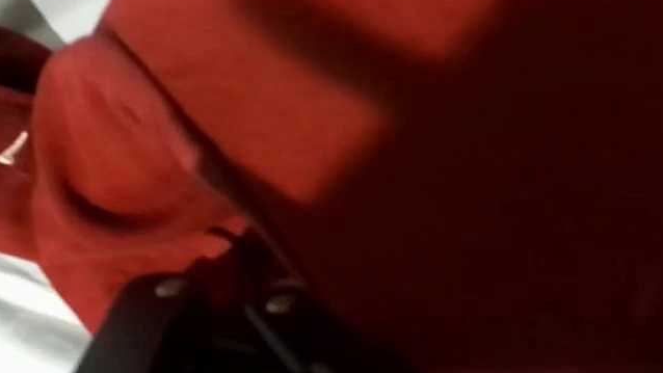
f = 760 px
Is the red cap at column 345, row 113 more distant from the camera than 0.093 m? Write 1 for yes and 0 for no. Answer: 1
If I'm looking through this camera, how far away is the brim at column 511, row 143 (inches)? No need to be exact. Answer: roughly 5 in
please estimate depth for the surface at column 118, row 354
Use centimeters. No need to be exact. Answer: roughly 11 cm
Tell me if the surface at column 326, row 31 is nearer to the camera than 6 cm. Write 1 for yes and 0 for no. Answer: 0
